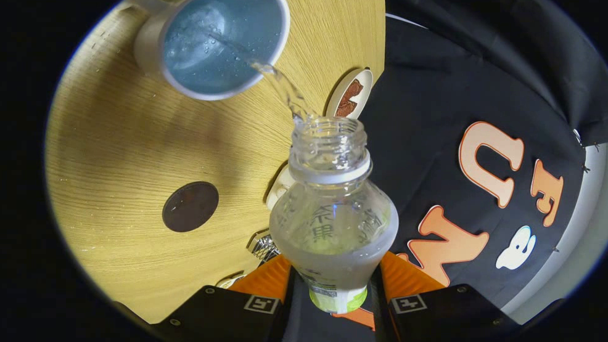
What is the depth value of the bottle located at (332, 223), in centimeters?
roughly 8.2 cm
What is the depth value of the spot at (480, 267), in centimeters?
roughly 44.6 cm
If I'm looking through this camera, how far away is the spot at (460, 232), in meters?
roughly 0.496 m
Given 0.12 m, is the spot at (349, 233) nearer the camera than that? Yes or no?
yes
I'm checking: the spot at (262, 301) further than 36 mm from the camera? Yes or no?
yes
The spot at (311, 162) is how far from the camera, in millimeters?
roughly 78 mm
